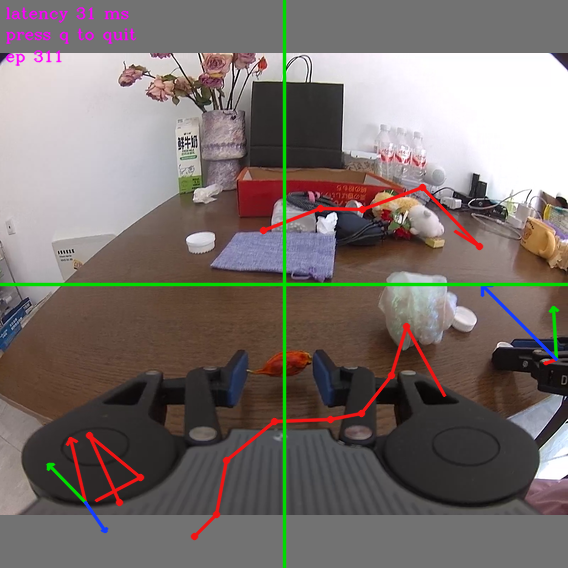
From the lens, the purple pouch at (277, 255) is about 32cm away.
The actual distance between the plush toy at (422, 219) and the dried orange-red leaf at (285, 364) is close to 36cm.
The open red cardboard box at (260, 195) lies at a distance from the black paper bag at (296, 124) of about 33cm.
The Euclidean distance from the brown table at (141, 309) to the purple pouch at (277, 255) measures 17cm.
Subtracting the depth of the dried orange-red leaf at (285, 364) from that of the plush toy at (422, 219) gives 22cm.
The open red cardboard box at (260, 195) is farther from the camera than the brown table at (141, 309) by 22cm.
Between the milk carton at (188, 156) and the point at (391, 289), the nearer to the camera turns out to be the point at (391, 289).
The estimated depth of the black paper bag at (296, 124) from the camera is 62cm.
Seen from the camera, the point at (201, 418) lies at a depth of 7cm.
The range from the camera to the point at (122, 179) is 79cm.
